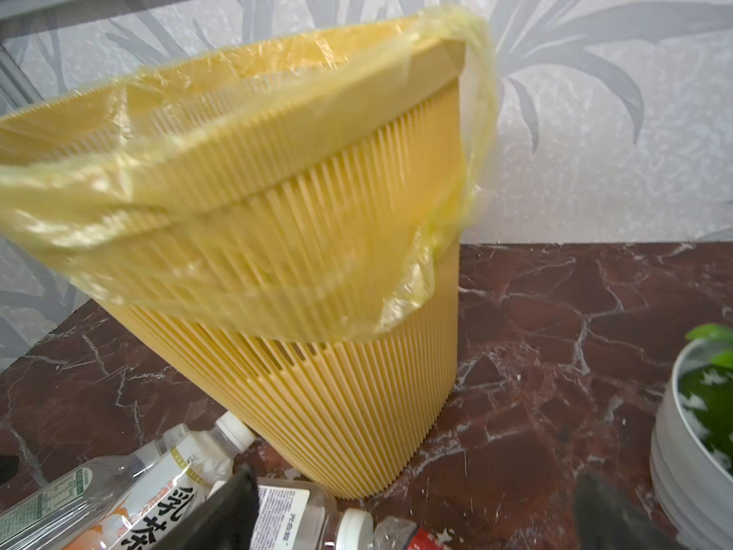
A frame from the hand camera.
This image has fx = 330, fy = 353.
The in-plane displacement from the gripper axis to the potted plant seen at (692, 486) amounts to 17.5 cm to the right and 10.1 cm down.
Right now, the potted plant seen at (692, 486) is 21.3 cm from the gripper tips.
